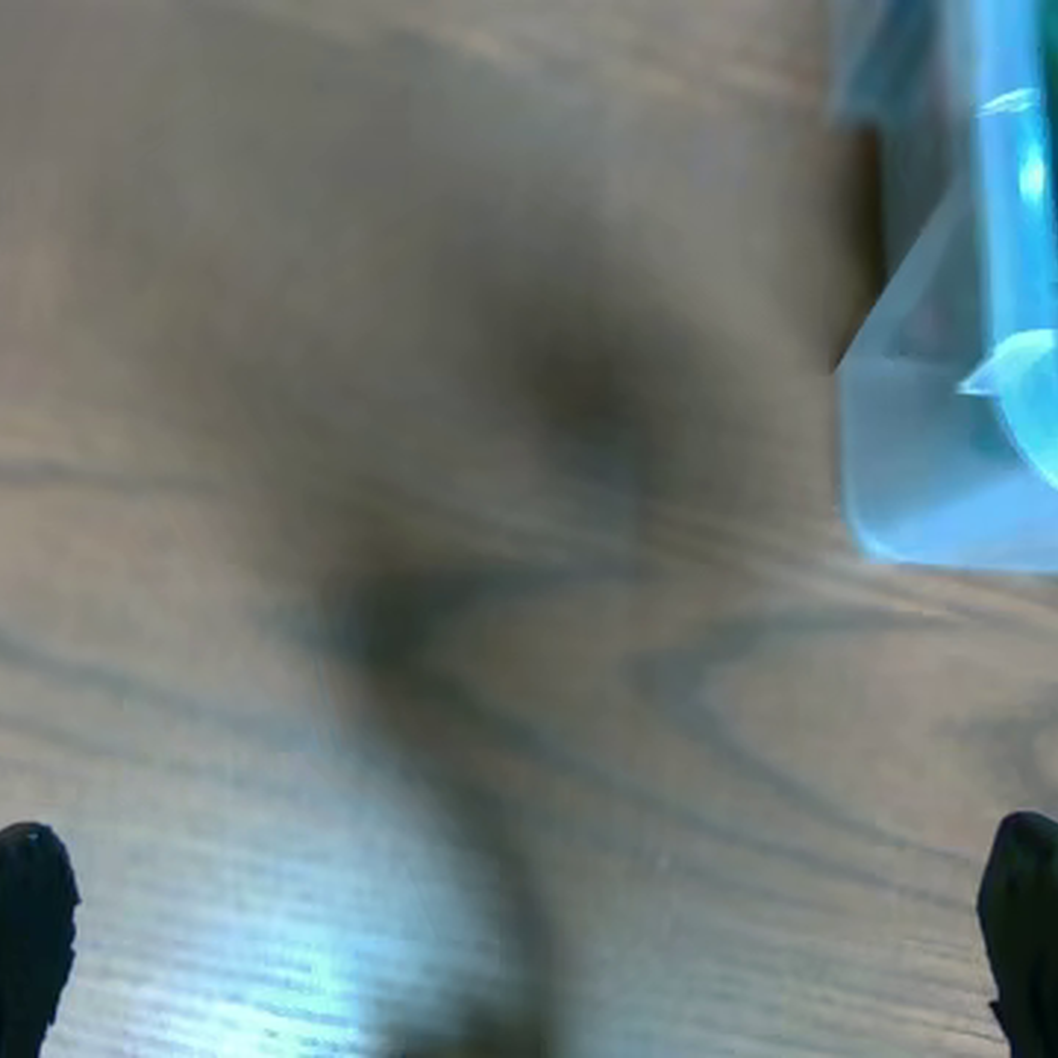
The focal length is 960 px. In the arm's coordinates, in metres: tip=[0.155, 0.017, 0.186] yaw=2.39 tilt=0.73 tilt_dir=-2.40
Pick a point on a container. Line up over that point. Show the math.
Container: pixel (991, 483)
Spot straight below the gripper: (453, 821)
Offset right in the picture: about 0.124 m
Offset up in the picture: about 0.080 m
Picture right, in the arm's axes = (cos(yaw), sin(yaw)) = (cos(2.39), sin(2.39)) = (-0.731, 0.683)
Picture up, in the arm's axes = (-sin(yaw), cos(yaw)) = (-0.683, -0.731)
Move = offset right * picture right + offset up * picture up = 0.124 * (-0.731, 0.683) + 0.080 * (-0.683, -0.731) = (-0.145, 0.026) m
New position = tip + move = (0.155, 0.017) + (-0.145, 0.026) = (0.010, 0.043) m
Distance to move = sqrt((-0.145)^2 + 0.026^2) = 0.147 m
Lined up to begin with (within 0.02 m)? 0.147 >= 0.02, so no
